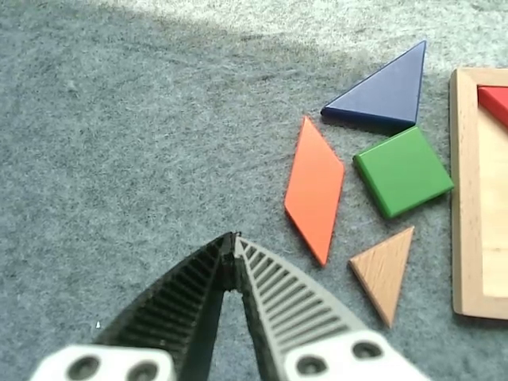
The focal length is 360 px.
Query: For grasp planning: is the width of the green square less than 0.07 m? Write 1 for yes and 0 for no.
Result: 1
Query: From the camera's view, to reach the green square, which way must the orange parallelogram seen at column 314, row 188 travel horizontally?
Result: right
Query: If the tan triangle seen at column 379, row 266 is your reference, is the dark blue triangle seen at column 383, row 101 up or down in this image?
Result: up
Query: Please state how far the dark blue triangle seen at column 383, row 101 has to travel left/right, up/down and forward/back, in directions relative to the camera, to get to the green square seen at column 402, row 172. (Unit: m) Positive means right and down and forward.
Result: (0.006, 0.036, -0.008)
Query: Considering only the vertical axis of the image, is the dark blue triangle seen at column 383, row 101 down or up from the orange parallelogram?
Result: up
